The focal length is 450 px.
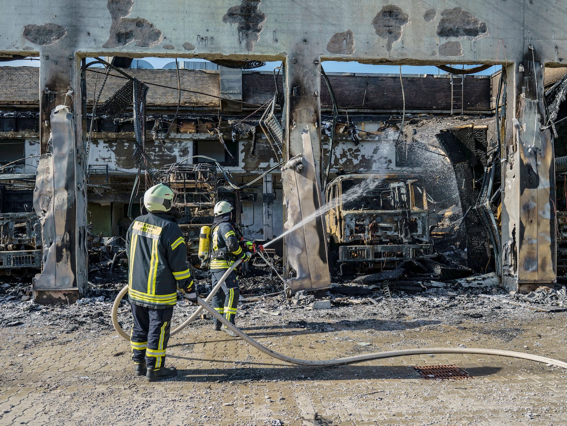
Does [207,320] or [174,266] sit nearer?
[174,266]

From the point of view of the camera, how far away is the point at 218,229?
580 centimetres

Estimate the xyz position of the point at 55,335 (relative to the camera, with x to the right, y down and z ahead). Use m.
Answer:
(-2.93, 1.57, 5.78)

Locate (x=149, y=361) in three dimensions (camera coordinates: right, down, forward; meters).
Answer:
(-1.19, 1.31, 3.96)

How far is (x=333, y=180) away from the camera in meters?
10.5

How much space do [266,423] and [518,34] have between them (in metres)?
8.42

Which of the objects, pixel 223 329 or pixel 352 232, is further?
pixel 352 232

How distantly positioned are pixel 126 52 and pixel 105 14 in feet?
2.36

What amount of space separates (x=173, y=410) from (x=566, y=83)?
9704mm

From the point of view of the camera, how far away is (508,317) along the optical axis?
6.46m

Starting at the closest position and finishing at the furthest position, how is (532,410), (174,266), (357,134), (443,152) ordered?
(532,410), (174,266), (443,152), (357,134)

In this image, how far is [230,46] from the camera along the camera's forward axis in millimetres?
7949

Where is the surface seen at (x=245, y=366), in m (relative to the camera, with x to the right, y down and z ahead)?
(-0.37, 1.50, 4.38)

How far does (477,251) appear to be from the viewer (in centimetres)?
974

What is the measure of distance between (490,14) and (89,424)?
29.4 ft

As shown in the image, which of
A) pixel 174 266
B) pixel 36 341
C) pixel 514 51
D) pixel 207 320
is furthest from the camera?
pixel 514 51

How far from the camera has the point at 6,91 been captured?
63.1ft

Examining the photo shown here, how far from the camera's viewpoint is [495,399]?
11.2 feet

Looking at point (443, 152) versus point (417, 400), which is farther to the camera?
point (443, 152)

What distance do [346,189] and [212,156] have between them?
11.5 m

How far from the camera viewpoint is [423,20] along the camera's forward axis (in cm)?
822

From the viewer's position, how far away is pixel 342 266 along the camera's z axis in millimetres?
9393

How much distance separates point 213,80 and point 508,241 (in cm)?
1570
